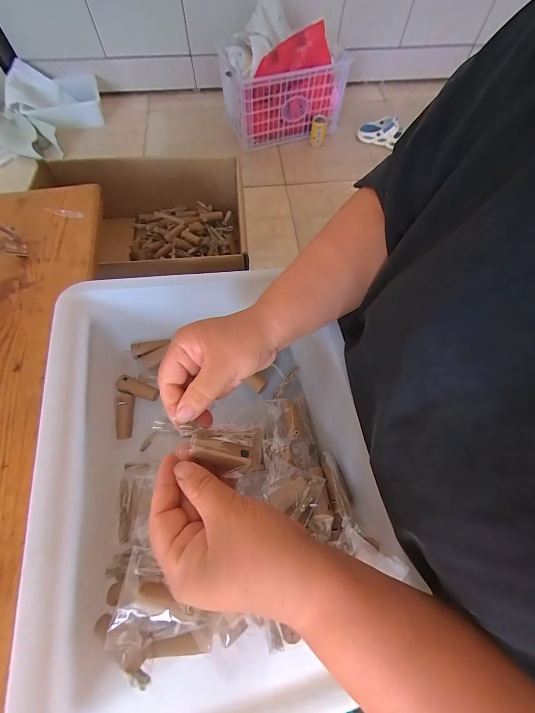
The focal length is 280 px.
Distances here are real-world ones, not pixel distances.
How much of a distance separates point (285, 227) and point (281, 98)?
58.3cm

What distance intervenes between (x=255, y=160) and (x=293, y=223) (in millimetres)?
432

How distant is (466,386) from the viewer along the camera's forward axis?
170mm

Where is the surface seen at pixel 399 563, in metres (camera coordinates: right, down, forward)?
(0.105, 0.166, 0.226)

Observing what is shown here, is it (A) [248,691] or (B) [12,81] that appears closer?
(A) [248,691]

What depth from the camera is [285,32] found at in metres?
1.138

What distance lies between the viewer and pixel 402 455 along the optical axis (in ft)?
0.636

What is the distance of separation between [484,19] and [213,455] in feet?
8.018

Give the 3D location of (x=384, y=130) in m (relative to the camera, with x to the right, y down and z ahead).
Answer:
(0.522, -1.005, 1.257)

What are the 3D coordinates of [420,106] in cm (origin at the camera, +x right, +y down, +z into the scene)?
(70.7, -115.6, 130.5)

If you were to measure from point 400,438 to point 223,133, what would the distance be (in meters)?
1.609

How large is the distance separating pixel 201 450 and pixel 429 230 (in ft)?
0.767

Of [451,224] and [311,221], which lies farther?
[311,221]

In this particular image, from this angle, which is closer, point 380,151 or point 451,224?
point 451,224

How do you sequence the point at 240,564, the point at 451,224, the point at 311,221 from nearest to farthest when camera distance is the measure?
the point at 240,564
the point at 451,224
the point at 311,221

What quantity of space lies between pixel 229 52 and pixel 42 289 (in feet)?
4.976

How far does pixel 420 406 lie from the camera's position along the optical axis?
0.615ft

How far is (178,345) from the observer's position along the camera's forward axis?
0.227m

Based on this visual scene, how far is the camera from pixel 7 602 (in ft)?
0.699

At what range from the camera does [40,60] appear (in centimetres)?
127.4

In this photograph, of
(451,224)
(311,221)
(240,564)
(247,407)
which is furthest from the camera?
(311,221)

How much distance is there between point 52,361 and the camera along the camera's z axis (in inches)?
10.29

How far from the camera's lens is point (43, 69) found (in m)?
1.299
